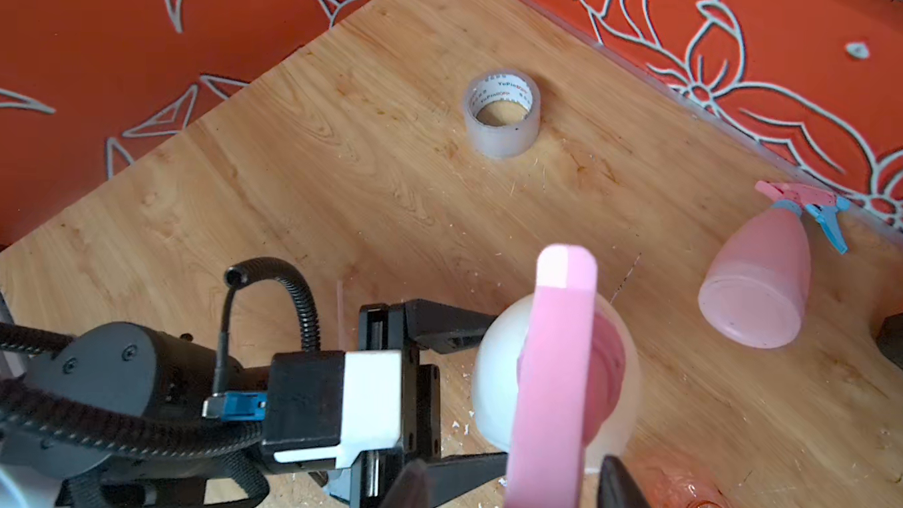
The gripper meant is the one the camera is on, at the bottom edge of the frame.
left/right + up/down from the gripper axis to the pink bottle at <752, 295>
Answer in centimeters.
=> right 20.0; down 12.9
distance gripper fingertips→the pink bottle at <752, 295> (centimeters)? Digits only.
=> 34.9
